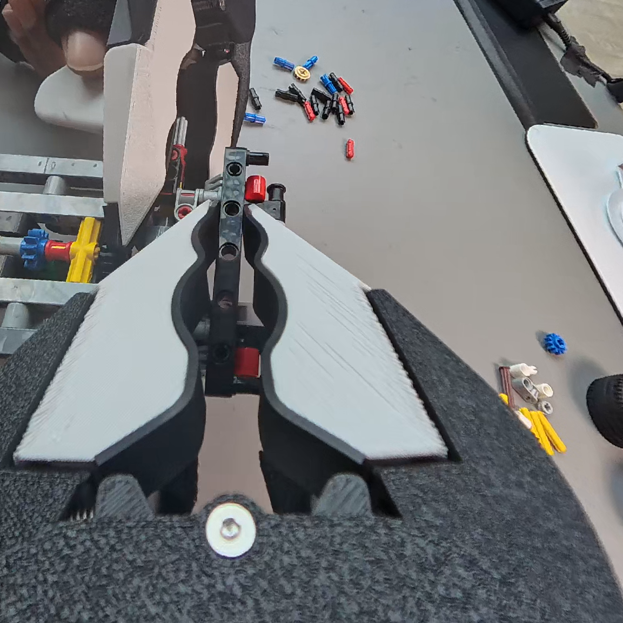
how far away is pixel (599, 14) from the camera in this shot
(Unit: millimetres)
Approximately 2599 millimetres
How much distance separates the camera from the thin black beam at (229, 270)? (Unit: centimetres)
Approximately 12.0 centimetres
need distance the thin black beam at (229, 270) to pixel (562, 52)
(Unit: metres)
Approximately 0.577 metres
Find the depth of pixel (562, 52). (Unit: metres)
Approximately 0.519 metres
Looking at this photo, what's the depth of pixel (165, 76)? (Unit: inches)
Approximately 5.1 inches
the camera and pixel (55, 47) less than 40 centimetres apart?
Yes
